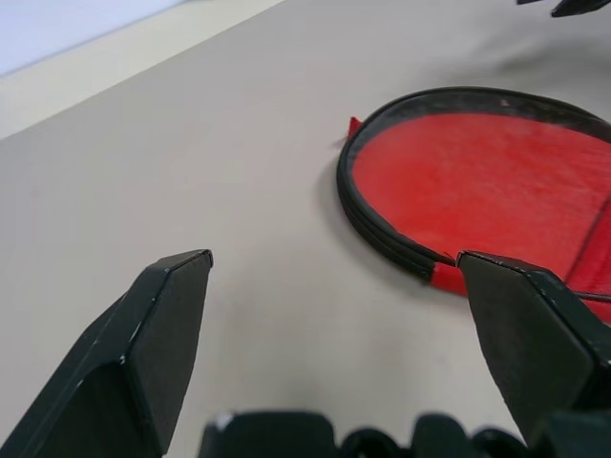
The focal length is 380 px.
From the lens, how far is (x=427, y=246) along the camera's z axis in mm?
189

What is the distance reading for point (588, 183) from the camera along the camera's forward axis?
210mm

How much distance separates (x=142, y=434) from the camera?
0.209 ft

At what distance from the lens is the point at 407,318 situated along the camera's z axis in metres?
0.168

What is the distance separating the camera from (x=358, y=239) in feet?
0.688

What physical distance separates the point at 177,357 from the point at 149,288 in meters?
0.016

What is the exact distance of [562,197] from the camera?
20.6 cm

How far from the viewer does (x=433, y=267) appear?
17.8 cm

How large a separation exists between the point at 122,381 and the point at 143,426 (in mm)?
11

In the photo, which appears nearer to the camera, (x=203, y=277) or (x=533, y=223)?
(x=203, y=277)

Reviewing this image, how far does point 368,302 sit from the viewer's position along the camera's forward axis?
0.585ft

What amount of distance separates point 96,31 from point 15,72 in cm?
12.6

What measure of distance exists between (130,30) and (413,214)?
559mm

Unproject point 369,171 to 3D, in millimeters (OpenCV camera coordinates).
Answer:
(40, -38, 238)

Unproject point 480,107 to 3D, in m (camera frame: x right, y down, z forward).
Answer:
(0.126, -0.090, 0.270)

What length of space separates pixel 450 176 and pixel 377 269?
0.082 metres

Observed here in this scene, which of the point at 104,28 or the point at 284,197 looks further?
the point at 104,28

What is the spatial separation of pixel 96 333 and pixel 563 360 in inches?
3.07

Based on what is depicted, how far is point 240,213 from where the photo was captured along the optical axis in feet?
0.765

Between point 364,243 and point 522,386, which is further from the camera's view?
point 364,243

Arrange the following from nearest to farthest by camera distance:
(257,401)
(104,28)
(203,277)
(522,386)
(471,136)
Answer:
(522,386) → (203,277) → (257,401) → (471,136) → (104,28)

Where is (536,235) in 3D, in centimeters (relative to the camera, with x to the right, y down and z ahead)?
(11.8, 0.2, 19.1)

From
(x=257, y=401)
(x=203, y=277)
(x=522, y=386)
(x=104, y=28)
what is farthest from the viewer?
(x=104, y=28)
